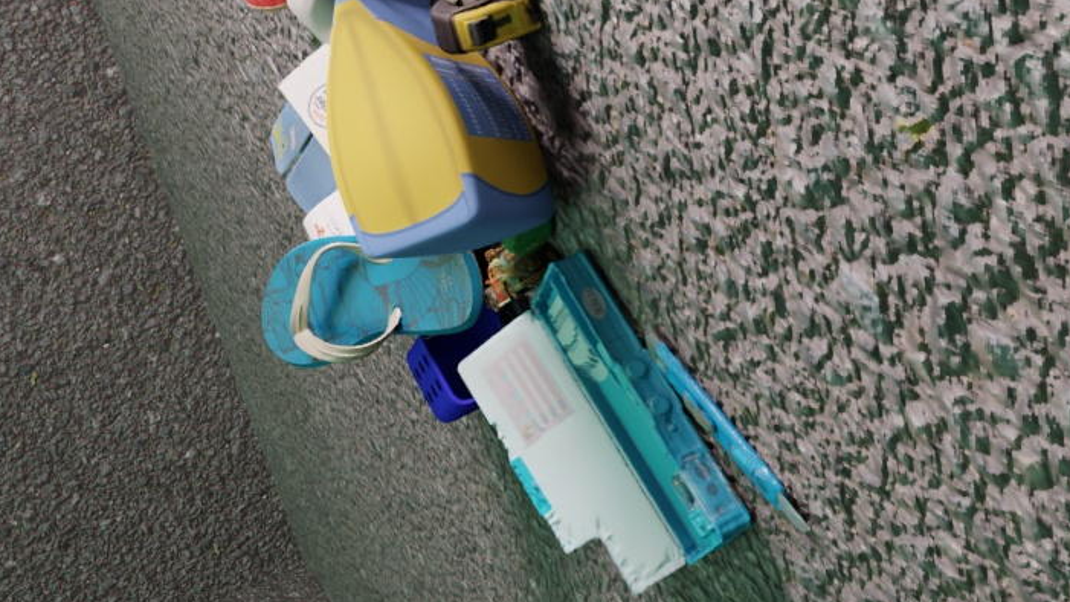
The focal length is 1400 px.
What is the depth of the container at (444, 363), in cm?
129.4
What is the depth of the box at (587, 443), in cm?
104.9
